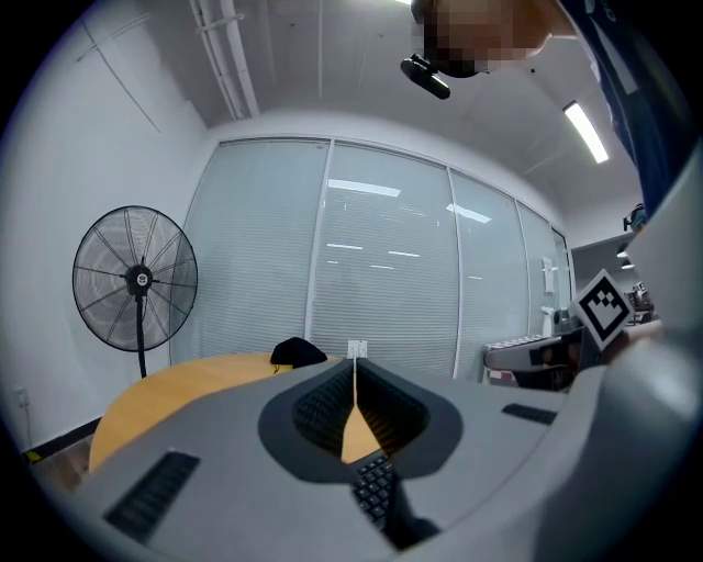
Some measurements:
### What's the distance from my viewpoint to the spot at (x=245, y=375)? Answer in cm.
49.4 centimeters

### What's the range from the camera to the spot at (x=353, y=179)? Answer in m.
1.118 meters

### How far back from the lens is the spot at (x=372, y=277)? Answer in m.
1.056 meters

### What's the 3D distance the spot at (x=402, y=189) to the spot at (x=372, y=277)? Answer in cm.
75.0 centimeters

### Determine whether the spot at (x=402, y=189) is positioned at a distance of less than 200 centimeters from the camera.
yes

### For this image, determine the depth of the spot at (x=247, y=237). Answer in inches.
37.8 inches

